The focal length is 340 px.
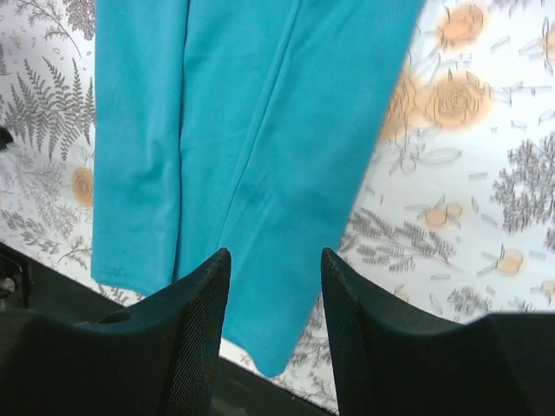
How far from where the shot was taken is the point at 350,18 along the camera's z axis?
0.648ft

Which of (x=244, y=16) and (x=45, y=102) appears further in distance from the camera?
(x=45, y=102)

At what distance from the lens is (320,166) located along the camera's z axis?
8.82 inches

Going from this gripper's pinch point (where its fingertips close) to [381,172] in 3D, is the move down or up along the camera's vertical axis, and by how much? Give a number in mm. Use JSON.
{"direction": "up", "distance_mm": 44}

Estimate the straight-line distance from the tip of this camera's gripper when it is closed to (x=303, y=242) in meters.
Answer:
0.093

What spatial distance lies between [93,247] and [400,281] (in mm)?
280

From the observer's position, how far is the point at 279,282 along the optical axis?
25.5 cm

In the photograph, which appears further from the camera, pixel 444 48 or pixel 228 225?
pixel 228 225

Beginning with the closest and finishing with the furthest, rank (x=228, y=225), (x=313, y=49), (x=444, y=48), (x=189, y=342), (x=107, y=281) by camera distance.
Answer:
(x=189, y=342) → (x=444, y=48) → (x=313, y=49) → (x=228, y=225) → (x=107, y=281)

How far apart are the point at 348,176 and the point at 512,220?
96 millimetres

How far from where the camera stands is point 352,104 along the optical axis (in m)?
0.206

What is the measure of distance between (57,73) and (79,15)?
60mm

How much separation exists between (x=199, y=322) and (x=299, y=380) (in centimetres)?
21.9

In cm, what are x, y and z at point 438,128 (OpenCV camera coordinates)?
(9.3, -4.8, 19.5)

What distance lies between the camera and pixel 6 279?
17.08 inches

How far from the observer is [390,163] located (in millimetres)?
211

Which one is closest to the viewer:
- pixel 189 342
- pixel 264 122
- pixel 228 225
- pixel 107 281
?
pixel 189 342

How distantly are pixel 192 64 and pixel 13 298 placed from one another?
0.408 m

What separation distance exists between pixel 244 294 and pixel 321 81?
16.9 centimetres

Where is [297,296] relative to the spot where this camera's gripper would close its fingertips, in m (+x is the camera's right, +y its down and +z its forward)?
(0.016, 0.043, 0.100)

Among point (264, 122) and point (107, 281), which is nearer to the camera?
point (264, 122)

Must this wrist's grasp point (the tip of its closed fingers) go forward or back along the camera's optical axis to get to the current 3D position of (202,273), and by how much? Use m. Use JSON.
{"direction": "back", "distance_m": 0.038}

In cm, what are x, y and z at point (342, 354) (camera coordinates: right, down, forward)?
(1.9, 4.1, 9.7)

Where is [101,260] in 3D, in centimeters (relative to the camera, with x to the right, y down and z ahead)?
(-16.9, 4.7, 32.6)

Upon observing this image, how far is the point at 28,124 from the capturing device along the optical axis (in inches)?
14.02

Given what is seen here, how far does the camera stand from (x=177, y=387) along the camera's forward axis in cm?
7.2

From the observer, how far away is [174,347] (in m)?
0.070
